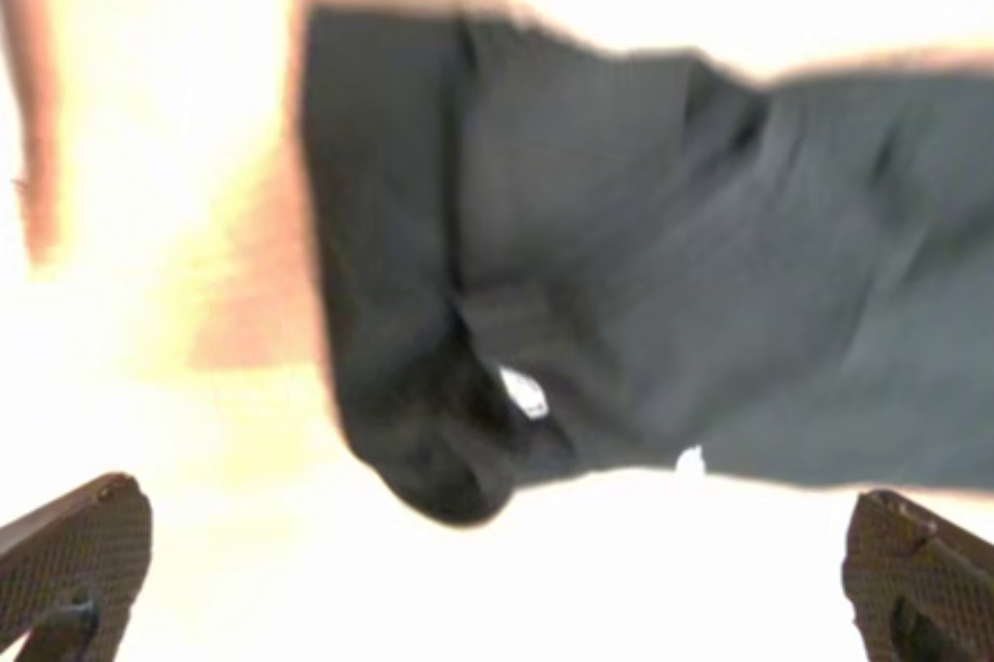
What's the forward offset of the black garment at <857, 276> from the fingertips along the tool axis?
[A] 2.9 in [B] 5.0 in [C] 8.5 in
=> [C] 8.5 in
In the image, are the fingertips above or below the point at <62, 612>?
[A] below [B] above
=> [B] above
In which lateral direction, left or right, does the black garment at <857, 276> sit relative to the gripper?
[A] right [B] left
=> [A] right
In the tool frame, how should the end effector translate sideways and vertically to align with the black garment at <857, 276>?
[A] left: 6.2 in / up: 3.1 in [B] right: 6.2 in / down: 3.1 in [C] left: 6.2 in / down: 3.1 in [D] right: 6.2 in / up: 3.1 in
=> [B] right: 6.2 in / down: 3.1 in
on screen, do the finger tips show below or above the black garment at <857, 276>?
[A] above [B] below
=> [B] below
